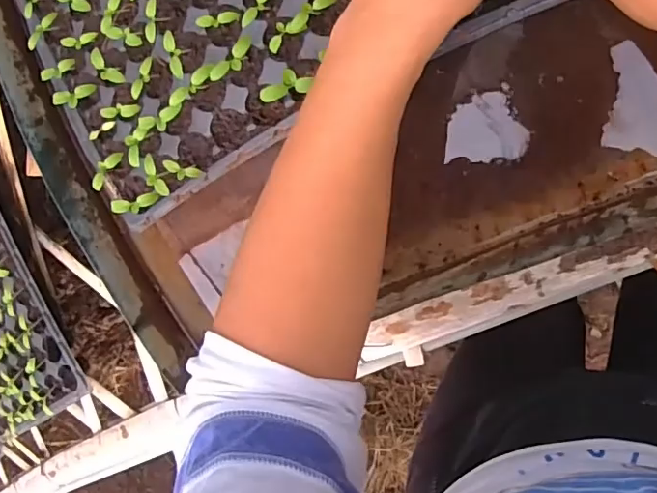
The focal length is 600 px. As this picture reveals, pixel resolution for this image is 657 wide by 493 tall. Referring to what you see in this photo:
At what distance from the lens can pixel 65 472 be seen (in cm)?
75.1

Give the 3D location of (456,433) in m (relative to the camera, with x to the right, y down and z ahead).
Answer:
(0.109, 0.164, 0.494)

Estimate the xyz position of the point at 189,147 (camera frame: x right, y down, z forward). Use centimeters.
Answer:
(-11.3, -7.8, 45.8)

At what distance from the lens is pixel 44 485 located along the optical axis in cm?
78.6

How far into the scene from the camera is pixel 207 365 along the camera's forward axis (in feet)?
0.968

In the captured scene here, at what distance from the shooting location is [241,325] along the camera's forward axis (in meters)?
0.290

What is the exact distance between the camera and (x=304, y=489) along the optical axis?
0.247 m

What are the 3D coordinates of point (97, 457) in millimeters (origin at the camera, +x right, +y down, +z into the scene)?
(-315, 249, 698)

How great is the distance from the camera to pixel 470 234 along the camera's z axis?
43.3 cm

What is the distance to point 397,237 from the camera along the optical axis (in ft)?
1.495

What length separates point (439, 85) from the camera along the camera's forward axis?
40.3 centimetres

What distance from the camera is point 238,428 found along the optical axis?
0.265 m
